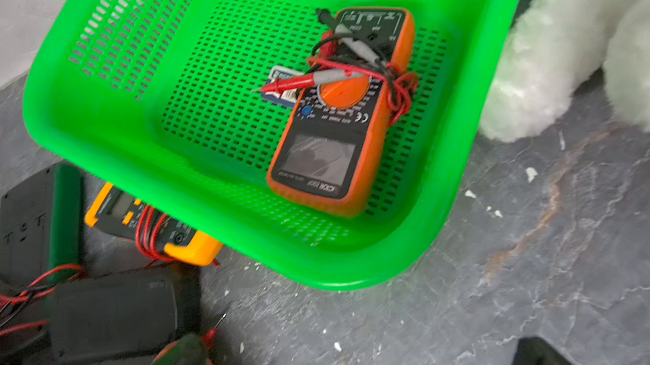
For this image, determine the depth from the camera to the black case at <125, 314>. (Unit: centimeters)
approx. 25.9 centimeters
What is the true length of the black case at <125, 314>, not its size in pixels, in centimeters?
approx. 12.4 centimeters
